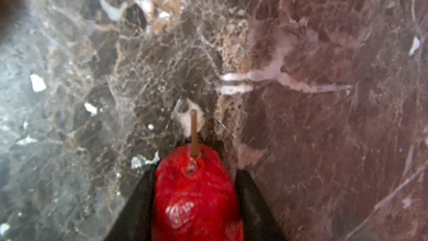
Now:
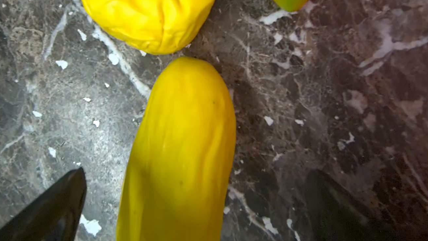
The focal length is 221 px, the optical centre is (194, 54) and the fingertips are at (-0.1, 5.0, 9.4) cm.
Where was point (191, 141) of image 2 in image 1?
out of view
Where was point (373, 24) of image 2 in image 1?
[274, 33]
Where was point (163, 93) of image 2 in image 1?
out of view
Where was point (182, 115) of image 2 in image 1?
out of view
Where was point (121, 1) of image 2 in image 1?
out of view
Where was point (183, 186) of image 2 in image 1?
out of view
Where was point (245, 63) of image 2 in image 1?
out of view
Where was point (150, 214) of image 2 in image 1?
out of view
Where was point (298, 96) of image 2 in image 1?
[109, 71]
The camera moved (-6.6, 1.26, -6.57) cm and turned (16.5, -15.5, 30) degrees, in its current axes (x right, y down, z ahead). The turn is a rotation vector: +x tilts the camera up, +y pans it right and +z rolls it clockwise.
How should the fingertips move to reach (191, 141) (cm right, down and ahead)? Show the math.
In image 1: out of view, so can't triangulate
Estimated depth ≈ 10.0 cm
Right of the camera ≈ -0.1 cm
Down from the camera ≈ 3.7 cm
Offset = (right, down, depth) - fingertips = (-0.1, 3.7, 10.0) - (-0.1, 5.0, 9.4) = (0.0, -1.3, 0.6) cm
Would the fingertips close on that exact spot? maybe
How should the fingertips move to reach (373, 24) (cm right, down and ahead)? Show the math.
In image 1: (274, 33)
Lens distortion: small
With the camera's turn undone = (274, 33) rotated by (-16.5, 15.5, -30) degrees = (338, 37)
Shift in x = 338 - 373 = -35 px
Pixels from centre = 338 - 194 = 144 px
Depth = (focal length · move right - pixels from centre · move ahead) / shift = (221 · (-6.6) - 144 · (-6.57)) / (-35) = (-1458.6 - (-946.08)) / (-35) = -512.52 / (-35) = 14.6 cm
Right of the camera = (x - centre x) · depth / focal length = (373 - 194) · 14.6 / 221 = 11.8 cm
Down from the camera = (y - centre y) · depth / focal length = (24 - 54) · 14.6 / 221 = -2.0 cm
Offset = (right, down, depth) - fingertips = (11.8, -2.0, 14.6) - (-0.1, 5.0, 9.4) = (11.9, -7.0, 5.2) cm
Would the fingertips close on that exact spot? no
